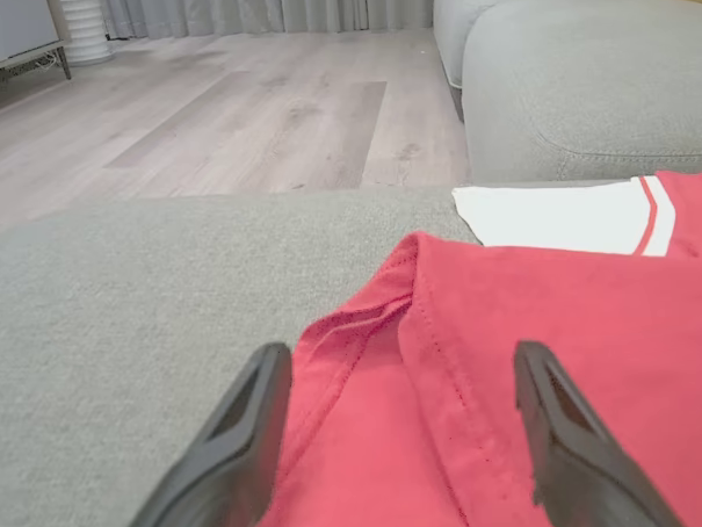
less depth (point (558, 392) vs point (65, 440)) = Point (558, 392).
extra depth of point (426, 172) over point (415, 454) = 1248 mm.
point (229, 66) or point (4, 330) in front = Point (4, 330).
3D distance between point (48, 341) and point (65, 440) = 74 mm.
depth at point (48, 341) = 263 mm.
